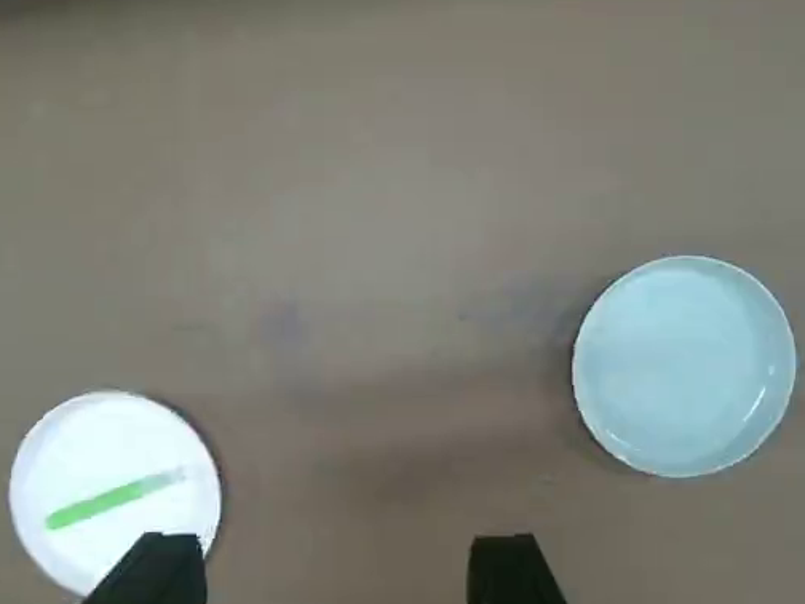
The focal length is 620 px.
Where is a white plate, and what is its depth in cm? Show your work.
Pixel: (686, 363)
Edges: (574, 366), (794, 366)
Size in pixels = 794 − 574 = 220 px
Physical size ≈ 18.4 cm
Distance from the camera = focal length × physical size / size in pixels = 620 × 18.4 / 220 = 51.9 cm
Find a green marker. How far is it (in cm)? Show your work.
Pixel: (75, 513)
Edges: (47, 523), (181, 473)
Size in pixels = √((181 − 47)² + (523 − 473)²) = 143 px
Physical size ≈ 13.1 cm
Distance from the camera = focal length × physical size / size in pixels = 620 × 13.1 / 143 = 56.8 cm
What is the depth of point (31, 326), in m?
0.539
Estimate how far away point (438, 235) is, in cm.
52.3
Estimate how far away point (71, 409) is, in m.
0.531
